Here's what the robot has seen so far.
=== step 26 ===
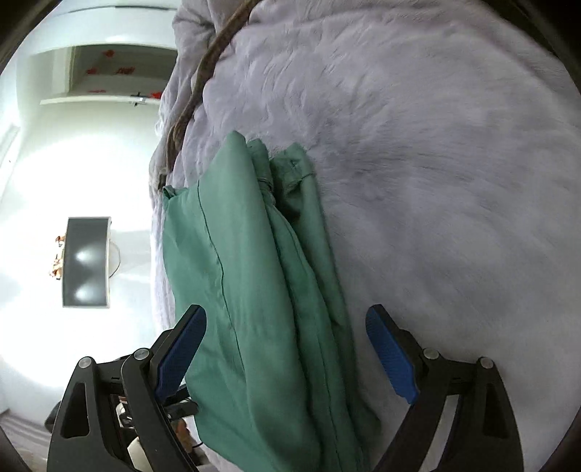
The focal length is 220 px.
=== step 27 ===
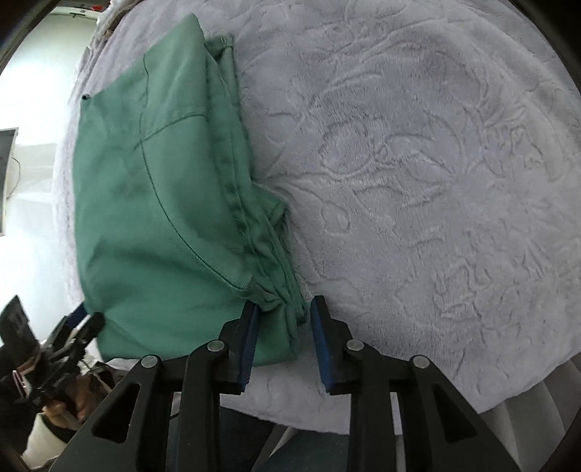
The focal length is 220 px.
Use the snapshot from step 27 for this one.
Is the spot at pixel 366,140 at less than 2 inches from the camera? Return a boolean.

False

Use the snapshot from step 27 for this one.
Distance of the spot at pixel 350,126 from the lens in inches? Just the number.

3.2

